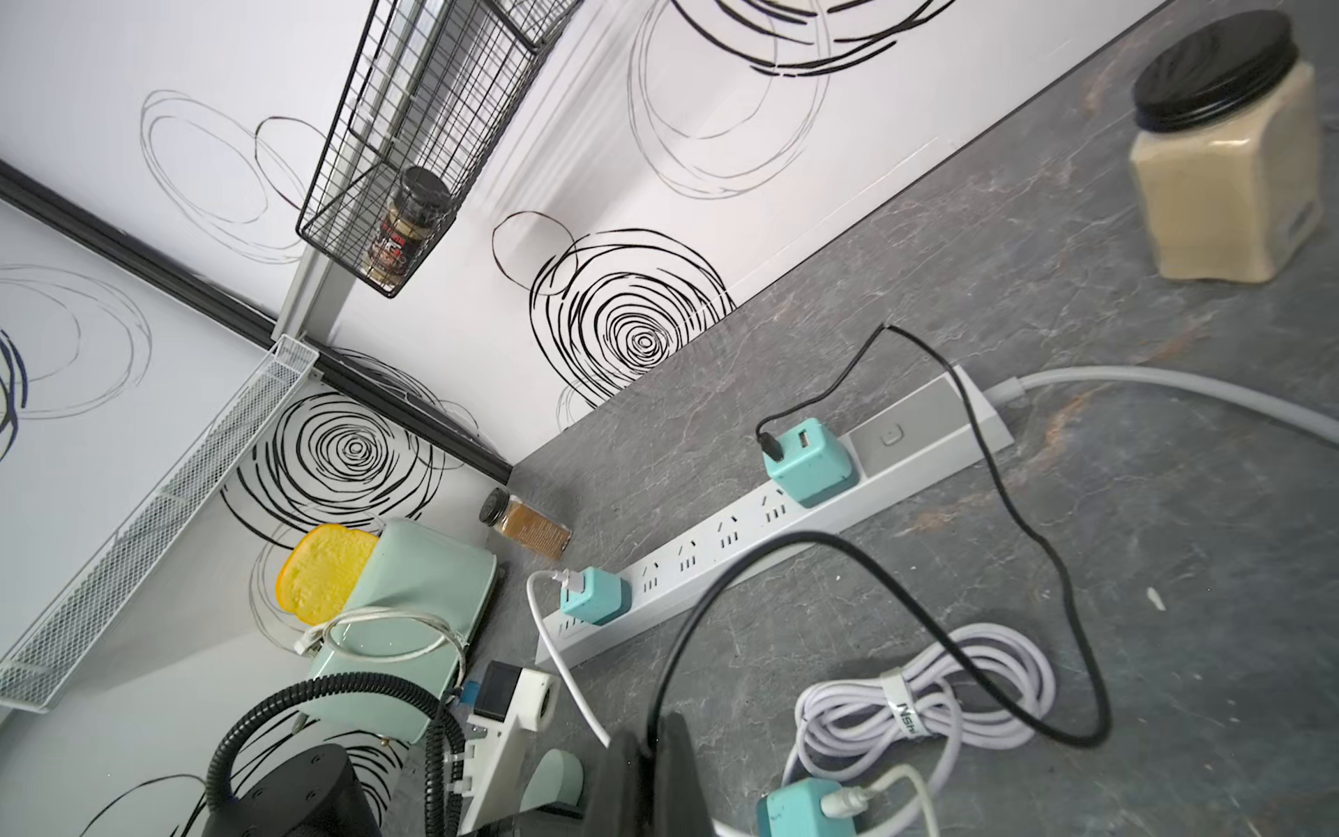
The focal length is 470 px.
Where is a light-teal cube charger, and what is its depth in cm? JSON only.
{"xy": [816, 472], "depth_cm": 30.5}
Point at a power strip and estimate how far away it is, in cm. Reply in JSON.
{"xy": [913, 446], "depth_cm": 29.6}
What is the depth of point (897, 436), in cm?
30.2
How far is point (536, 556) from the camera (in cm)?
61.5
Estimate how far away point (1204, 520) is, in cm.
20.8
